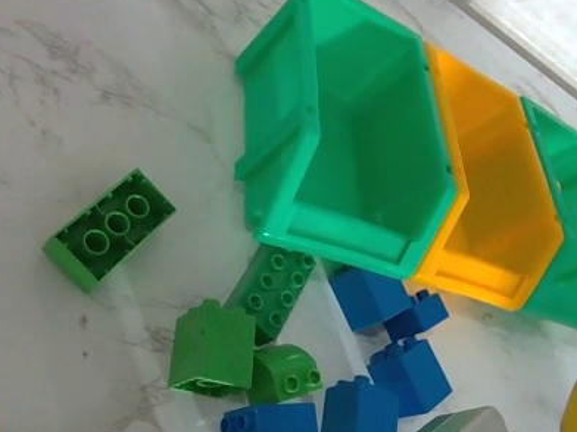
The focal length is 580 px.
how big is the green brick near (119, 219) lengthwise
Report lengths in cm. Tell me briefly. 6.6 cm end to end.
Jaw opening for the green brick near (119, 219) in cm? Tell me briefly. Maybe 3.1 cm.
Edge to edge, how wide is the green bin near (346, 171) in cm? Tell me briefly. 16.6 cm wide.
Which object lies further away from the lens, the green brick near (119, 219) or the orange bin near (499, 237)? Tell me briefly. I think the orange bin.
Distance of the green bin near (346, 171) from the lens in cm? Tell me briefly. I'd say 43.6 cm.
